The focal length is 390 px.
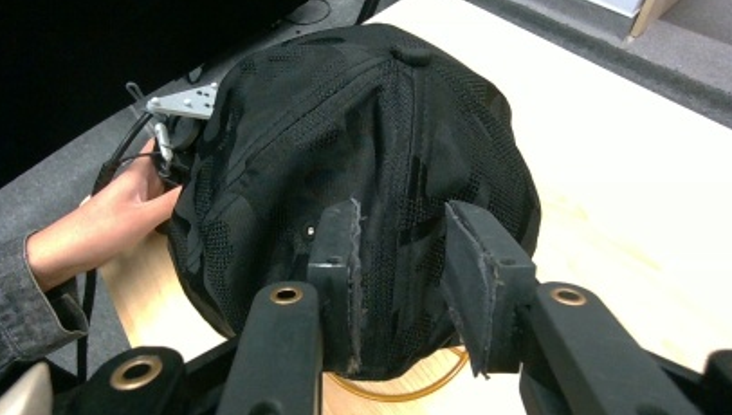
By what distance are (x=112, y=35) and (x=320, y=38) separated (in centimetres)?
141.5

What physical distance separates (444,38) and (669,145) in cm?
30.3

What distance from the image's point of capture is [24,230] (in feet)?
4.34

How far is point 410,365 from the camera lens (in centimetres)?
15.0

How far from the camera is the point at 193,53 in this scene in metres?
1.49

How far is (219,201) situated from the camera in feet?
0.47

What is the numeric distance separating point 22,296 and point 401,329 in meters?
0.35

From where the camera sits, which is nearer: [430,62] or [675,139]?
[430,62]

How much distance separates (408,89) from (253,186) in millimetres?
64

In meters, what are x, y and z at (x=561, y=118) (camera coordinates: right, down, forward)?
(0.222, -0.101, 0.442)

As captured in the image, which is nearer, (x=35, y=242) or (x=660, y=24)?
(x=35, y=242)

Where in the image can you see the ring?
(411, 374)

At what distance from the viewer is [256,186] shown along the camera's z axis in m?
0.14

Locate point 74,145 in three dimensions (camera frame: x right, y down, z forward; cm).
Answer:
(-111.9, -23.9, 150.3)

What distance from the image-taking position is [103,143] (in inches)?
58.75

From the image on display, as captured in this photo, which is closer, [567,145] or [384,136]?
[384,136]

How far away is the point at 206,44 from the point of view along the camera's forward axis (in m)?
1.50

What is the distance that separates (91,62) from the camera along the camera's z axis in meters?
1.25
